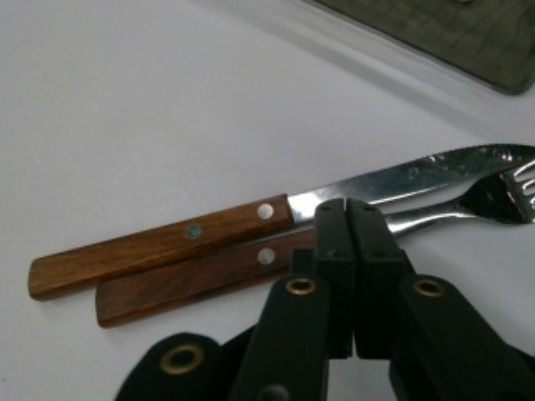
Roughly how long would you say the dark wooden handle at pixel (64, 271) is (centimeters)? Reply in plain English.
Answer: The true length of the dark wooden handle at pixel (64, 271), not its pixel size, is 9.7 centimeters.
